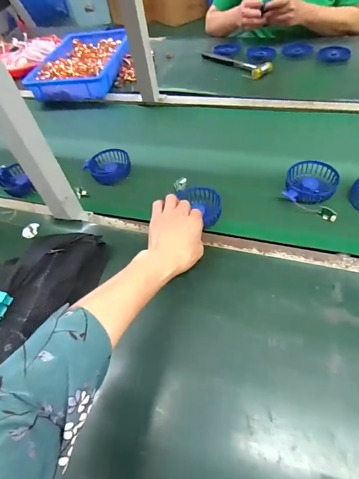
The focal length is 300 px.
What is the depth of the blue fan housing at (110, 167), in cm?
63.6
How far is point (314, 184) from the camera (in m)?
0.523
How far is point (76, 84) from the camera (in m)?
0.915
